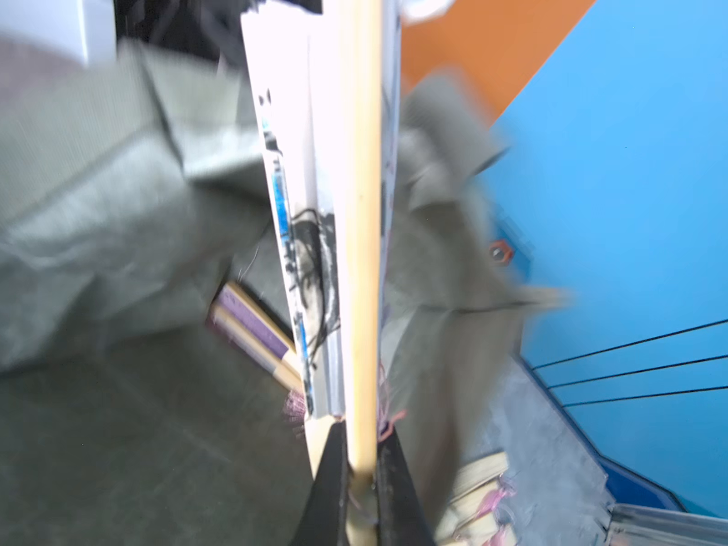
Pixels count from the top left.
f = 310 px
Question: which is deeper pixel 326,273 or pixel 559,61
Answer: pixel 559,61

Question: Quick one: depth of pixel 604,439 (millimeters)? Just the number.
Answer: 496

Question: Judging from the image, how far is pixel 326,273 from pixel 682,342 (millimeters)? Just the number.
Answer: 486

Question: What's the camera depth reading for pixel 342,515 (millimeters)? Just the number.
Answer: 64

